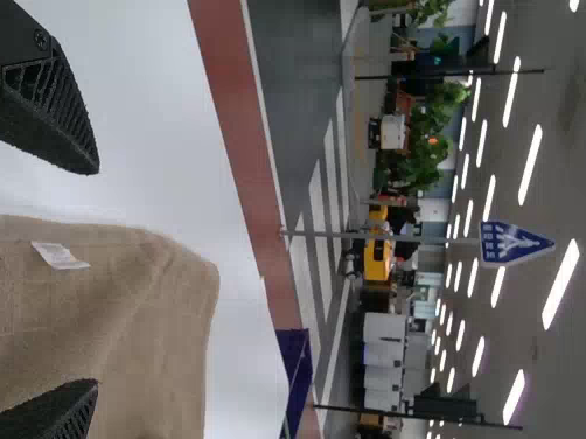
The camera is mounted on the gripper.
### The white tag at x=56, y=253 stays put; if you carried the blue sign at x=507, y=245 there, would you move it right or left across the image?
Left.

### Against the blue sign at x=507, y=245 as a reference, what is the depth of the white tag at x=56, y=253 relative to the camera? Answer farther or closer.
Closer.

